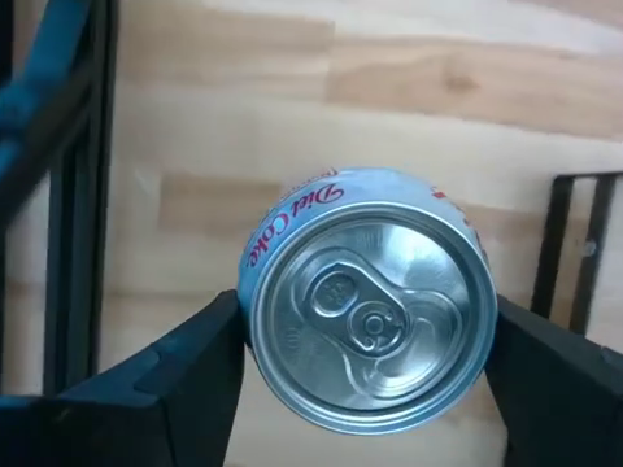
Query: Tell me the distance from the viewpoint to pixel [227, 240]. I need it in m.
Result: 0.240
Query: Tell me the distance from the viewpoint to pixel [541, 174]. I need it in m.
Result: 0.228
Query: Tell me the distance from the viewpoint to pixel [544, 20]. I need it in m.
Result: 0.219
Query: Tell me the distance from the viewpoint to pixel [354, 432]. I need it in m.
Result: 0.094
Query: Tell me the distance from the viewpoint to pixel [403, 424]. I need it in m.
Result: 0.093
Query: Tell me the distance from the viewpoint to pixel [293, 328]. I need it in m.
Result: 0.091
